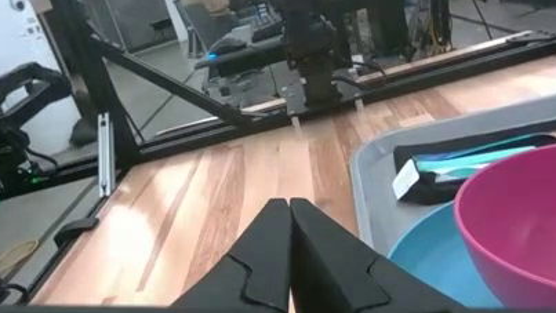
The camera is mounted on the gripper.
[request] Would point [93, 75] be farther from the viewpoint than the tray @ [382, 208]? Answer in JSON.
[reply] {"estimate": true}
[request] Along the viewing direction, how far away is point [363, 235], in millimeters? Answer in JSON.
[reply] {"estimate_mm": 405}
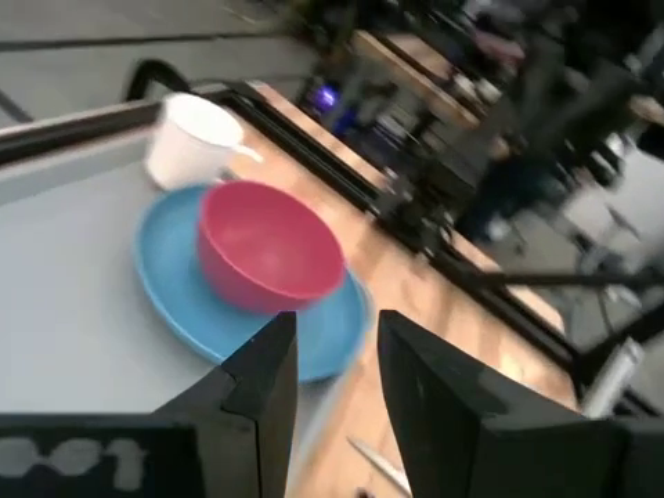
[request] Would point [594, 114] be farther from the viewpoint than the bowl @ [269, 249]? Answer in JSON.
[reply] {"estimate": false}
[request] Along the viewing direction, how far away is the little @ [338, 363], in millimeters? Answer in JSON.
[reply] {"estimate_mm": 425}
